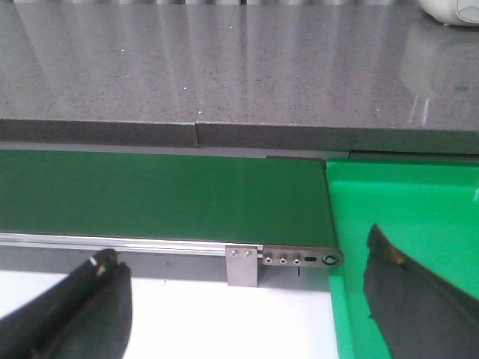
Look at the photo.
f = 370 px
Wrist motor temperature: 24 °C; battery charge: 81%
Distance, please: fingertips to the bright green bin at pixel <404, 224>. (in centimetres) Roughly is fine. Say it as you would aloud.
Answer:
forty-three centimetres
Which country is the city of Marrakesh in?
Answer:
Morocco
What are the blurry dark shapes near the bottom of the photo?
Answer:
They look like the fingers of the gripper.
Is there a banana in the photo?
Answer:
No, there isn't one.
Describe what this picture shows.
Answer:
A dark green panel with a metal front edge sits next to a bright green bin, with a speckled grey surface behind them and blurry dark gripper fingers in the foreground.
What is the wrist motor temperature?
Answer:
The wrist motor temperature is 24 °C.
